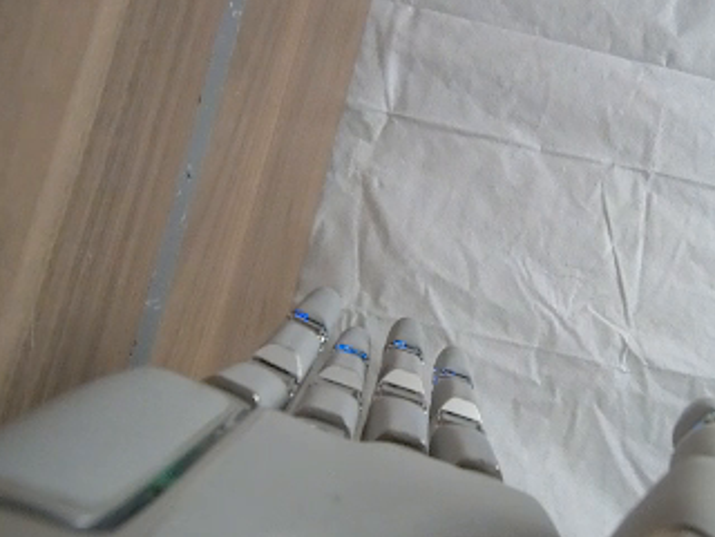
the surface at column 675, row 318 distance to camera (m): 0.473
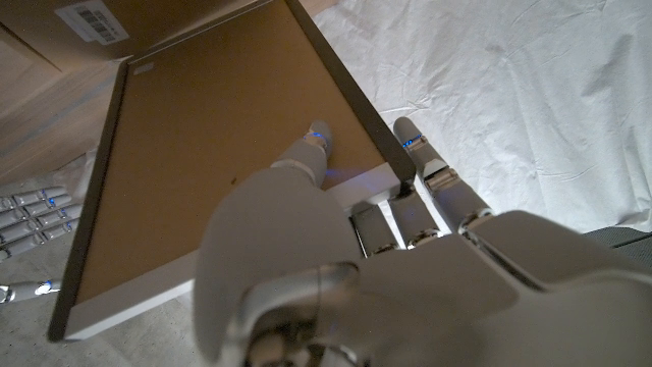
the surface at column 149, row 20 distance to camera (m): 0.213
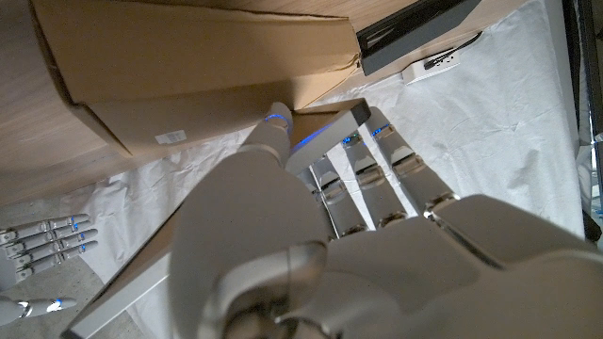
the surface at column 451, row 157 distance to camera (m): 0.711
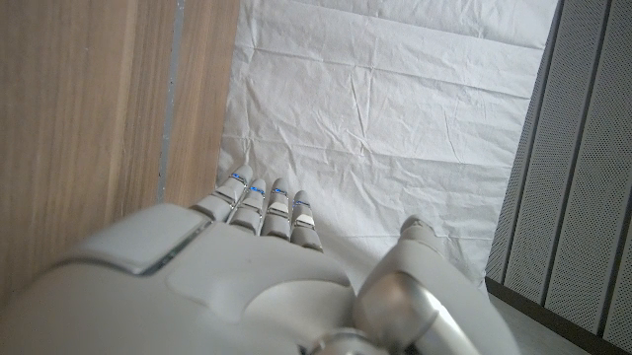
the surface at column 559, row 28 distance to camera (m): 1.165
